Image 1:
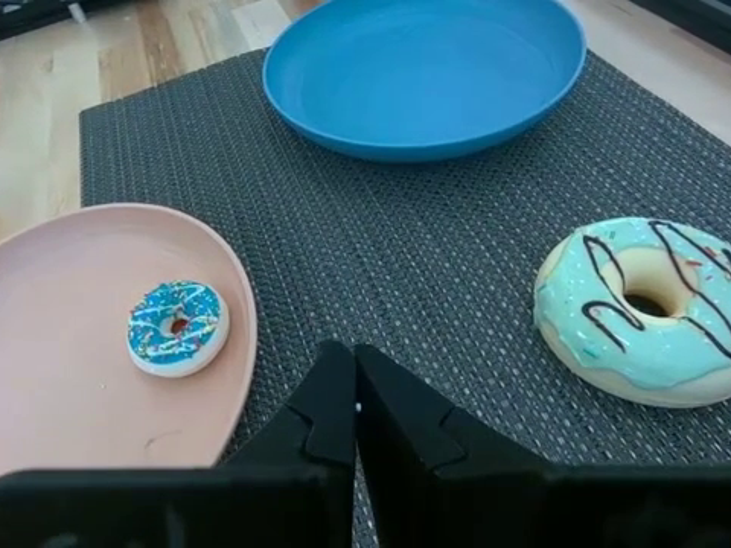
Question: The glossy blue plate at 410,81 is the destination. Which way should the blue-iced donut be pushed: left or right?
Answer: Right.

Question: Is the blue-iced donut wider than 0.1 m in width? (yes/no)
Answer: No.

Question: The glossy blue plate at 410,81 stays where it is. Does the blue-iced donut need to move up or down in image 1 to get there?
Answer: Up.

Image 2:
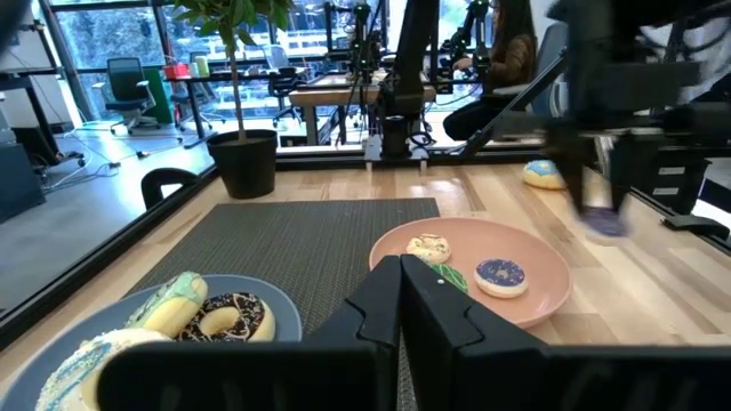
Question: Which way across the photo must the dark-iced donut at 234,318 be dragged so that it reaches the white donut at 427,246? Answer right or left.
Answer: Right.

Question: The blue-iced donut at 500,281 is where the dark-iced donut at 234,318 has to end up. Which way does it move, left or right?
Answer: Right.

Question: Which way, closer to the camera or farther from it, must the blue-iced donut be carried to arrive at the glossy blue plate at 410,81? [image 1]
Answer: Farther.

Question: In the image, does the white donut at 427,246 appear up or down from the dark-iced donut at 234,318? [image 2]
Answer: Up.

